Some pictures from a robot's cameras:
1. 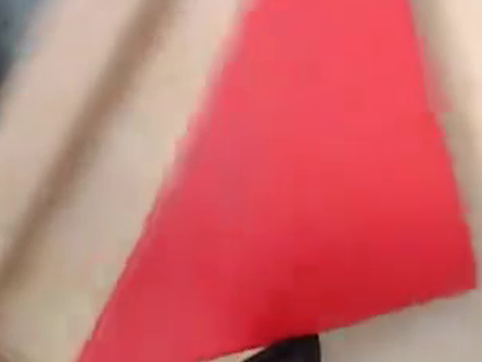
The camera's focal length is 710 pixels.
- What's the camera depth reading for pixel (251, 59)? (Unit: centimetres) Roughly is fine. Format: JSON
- {"answer_cm": 10}
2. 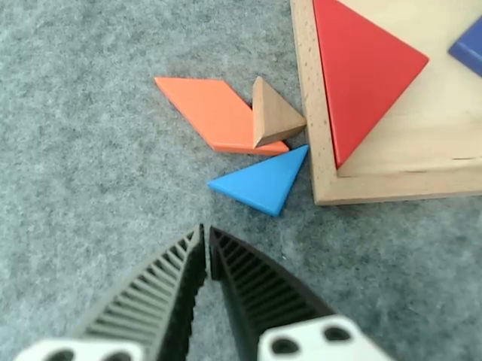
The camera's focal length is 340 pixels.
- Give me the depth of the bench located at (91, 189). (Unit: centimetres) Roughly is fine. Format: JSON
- {"answer_cm": 16}
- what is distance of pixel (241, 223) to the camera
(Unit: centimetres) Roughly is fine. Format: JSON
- {"answer_cm": 15}
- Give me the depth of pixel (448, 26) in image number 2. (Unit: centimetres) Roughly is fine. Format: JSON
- {"answer_cm": 17}
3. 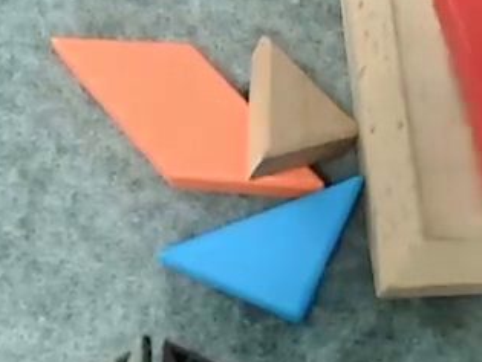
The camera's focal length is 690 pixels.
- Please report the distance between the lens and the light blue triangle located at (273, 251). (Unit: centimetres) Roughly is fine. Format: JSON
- {"answer_cm": 15}
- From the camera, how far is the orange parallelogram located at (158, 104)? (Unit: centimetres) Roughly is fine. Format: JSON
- {"answer_cm": 16}
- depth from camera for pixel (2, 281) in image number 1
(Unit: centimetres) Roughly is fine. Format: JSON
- {"answer_cm": 12}
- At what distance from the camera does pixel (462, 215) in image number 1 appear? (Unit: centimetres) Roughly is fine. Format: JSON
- {"answer_cm": 11}
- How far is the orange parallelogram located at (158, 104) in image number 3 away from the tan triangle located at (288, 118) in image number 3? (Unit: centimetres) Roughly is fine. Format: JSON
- {"answer_cm": 3}
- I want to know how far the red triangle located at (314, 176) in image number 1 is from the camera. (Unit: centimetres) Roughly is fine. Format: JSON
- {"answer_cm": 10}
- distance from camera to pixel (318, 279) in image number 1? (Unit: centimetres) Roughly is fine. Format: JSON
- {"answer_cm": 11}
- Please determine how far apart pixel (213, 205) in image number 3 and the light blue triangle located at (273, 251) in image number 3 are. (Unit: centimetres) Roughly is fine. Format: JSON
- {"answer_cm": 2}
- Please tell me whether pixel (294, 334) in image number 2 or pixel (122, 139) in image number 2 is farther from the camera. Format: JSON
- {"answer": "pixel (122, 139) in image number 2"}
